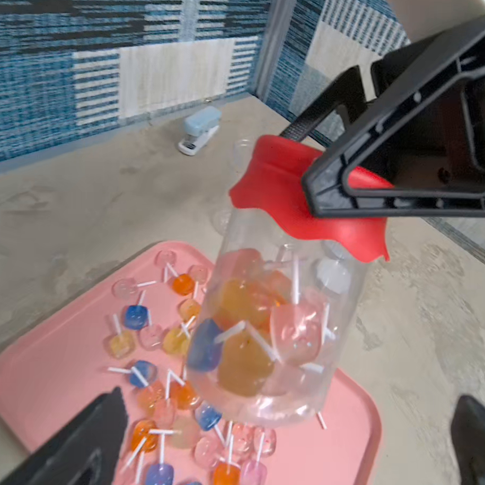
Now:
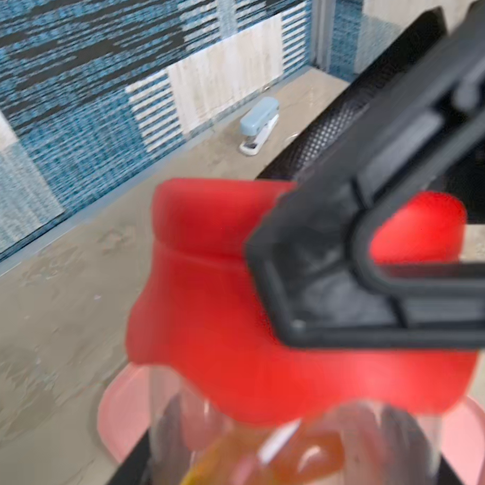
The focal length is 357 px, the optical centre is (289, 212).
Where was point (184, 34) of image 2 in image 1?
[145, 23]
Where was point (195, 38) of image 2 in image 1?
[155, 31]
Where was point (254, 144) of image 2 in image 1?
[193, 145]
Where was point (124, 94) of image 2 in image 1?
[70, 58]
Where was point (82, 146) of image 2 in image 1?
[8, 97]
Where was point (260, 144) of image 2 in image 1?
[199, 147]
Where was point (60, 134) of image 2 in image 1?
out of view
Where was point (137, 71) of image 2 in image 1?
[90, 41]
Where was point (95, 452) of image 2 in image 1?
out of view
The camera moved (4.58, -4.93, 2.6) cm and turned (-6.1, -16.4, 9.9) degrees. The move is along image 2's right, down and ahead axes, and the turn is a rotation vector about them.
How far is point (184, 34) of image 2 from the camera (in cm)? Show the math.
Same point in image 1: (145, 23)
Lens distortion: small, but non-square pixels can throw off triangulation
Depth ~ 51.6 cm
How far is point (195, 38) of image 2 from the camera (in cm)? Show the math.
Same point in image 1: (155, 31)
Lens distortion: small, but non-square pixels can throw off triangulation
Depth ~ 53.3 cm
